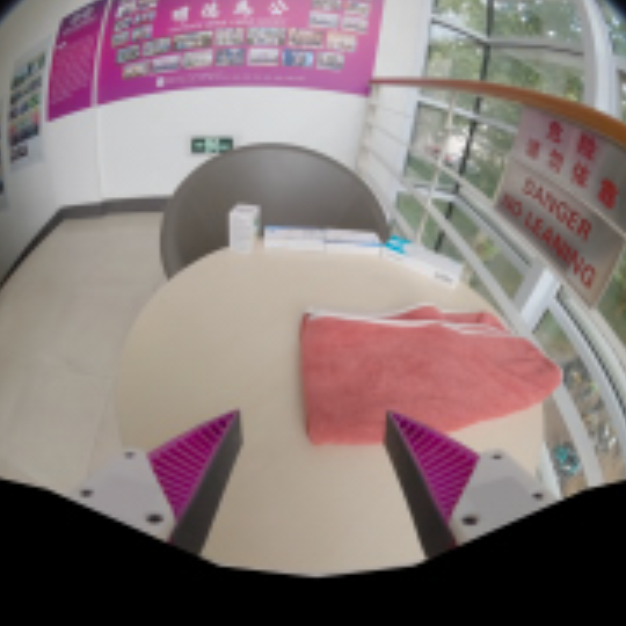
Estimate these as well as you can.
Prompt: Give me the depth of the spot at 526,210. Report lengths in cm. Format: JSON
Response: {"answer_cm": 53}

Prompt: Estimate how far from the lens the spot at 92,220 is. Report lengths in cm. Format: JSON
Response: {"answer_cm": 213}

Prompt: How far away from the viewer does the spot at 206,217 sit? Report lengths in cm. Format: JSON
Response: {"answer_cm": 99}

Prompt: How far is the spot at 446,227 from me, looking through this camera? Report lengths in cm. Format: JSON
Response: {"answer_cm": 93}

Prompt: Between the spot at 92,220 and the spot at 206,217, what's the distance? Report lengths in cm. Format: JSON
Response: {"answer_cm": 207}

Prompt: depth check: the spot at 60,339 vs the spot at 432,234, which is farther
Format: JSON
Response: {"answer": "spot at 432,234"}

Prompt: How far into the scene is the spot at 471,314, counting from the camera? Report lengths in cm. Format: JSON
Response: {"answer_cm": 45}

